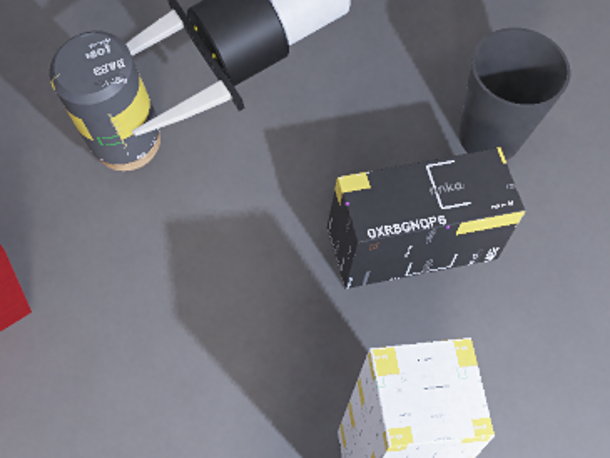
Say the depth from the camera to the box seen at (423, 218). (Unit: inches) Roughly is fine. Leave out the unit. 32
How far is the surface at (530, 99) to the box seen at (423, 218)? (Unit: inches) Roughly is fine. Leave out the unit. 8
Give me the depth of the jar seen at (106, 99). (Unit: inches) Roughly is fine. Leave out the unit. 31
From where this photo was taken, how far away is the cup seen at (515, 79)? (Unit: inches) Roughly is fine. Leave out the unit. 37
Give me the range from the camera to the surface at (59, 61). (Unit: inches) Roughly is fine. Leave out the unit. 31
